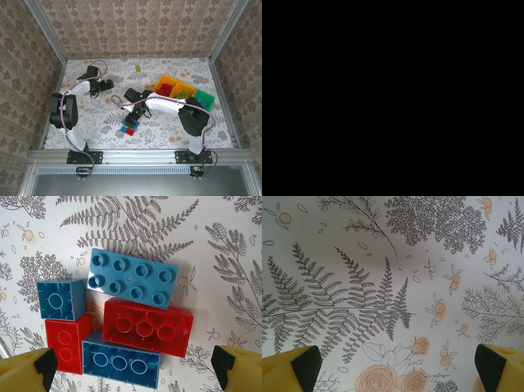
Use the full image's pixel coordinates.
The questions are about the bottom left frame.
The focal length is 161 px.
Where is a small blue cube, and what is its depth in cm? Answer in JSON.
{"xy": [60, 299], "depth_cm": 13.5}
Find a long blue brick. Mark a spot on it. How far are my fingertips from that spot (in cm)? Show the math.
Where the fingertips would meet: pixel (134, 354), depth ~ 9.3 cm
Long blue brick: pixel (133, 277), depth ~ 11.5 cm
Ahead = object depth - fingertip depth = 11.5 - 9.3 = 2.2 cm
Right of the fingertips ~ 0.0 cm
Down from the fingertips ~ -4.7 cm
Distance = sqrt(ahead**2 + right**2 + down**2) = sqrt(2.2**2 + 0.0**2 + (-4.7)**2) = 5.2 cm
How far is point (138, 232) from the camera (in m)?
0.126
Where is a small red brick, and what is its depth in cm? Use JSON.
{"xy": [65, 342], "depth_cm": 13.6}
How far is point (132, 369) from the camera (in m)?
0.126
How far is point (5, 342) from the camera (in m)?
0.180
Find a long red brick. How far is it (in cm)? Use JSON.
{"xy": [147, 325], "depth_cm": 12.4}
